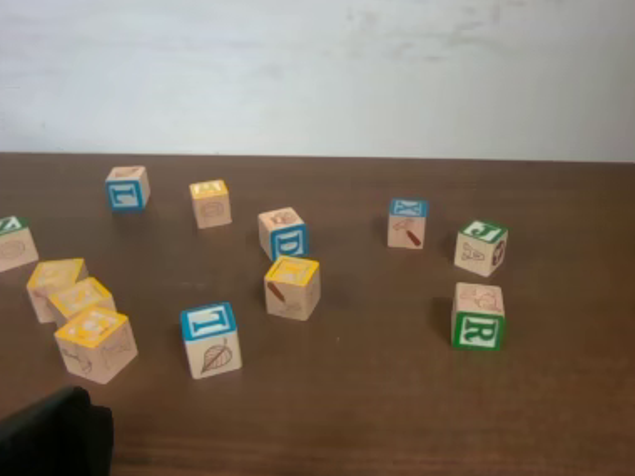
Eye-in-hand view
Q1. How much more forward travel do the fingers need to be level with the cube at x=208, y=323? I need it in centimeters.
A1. 19.7 cm

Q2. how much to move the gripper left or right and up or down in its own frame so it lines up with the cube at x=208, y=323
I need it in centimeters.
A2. 9.3 cm to the left and 11.8 cm down

